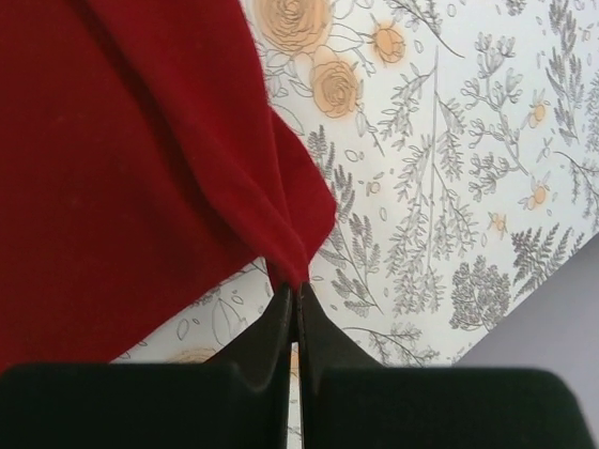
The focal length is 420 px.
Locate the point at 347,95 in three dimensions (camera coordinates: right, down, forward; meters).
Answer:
(0.024, -0.064, 0.211)

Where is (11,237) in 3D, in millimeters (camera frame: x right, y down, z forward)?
(-108, 5, 156)

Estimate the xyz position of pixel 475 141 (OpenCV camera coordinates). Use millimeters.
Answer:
(108, -51, 259)

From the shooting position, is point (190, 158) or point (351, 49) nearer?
point (190, 158)

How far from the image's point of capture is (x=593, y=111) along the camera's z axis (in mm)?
311

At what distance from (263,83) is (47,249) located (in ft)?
0.356

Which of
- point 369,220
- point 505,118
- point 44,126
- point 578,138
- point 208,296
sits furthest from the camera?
point 578,138

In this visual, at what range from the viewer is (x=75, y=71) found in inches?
5.89

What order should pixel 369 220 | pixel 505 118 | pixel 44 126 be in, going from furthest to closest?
1. pixel 505 118
2. pixel 369 220
3. pixel 44 126

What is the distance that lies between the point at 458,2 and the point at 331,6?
8.4cm

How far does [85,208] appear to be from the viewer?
163 mm

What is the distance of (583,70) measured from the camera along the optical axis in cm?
29.6

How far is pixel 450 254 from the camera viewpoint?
0.878 ft

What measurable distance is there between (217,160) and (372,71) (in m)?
0.101

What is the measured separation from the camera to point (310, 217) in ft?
0.678

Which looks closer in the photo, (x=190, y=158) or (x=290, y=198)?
(x=190, y=158)

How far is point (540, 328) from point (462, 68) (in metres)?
0.219

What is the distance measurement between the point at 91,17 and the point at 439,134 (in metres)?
0.183

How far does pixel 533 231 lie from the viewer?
11.94 inches

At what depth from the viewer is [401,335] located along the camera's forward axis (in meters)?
0.260

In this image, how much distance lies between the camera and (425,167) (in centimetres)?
24.4

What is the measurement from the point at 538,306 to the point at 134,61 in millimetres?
349

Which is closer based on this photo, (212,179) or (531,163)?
(212,179)
